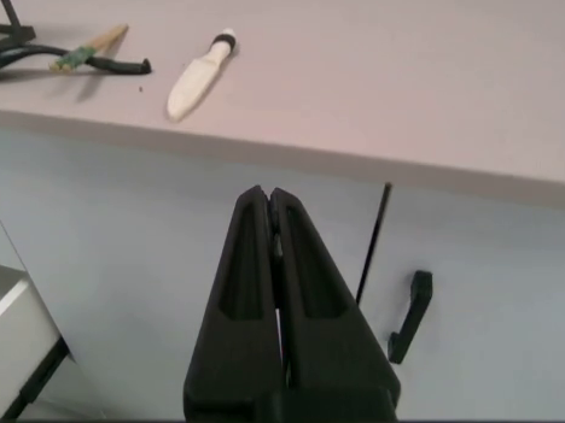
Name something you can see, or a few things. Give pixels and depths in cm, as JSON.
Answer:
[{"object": "black door handle", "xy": [411, 313], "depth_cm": 33.2}]

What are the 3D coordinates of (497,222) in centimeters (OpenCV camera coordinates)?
(14.8, 0.8, 28.8)

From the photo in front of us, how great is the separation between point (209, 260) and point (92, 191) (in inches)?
4.98

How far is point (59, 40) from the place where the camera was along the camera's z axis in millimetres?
445

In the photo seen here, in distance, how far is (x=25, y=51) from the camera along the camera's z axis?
334mm

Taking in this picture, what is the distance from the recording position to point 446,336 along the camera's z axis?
376mm

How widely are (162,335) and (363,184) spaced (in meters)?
0.34

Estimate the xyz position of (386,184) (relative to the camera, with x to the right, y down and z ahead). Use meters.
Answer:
(0.072, -0.018, 0.286)

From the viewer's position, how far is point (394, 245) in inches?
12.55

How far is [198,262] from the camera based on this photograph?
0.38 meters

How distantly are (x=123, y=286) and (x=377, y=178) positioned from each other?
31.4 centimetres

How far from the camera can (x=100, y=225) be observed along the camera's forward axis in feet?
1.23

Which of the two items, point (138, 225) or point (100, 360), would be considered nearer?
point (138, 225)

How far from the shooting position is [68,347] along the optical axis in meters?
0.59

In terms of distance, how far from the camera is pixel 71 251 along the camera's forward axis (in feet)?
1.36

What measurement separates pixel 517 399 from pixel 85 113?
0.48m

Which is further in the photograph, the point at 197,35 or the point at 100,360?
the point at 100,360

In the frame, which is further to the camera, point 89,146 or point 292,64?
point 292,64
